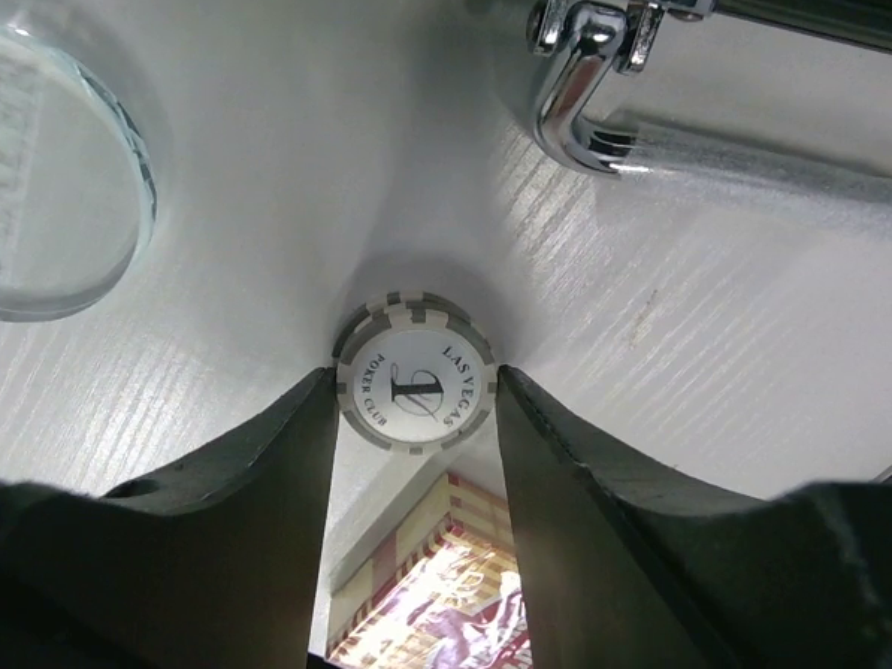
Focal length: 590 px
<question>distance from fingertips to the case handle at [592, 72], in centimetres? Number only.</question>
<answer>8</answer>
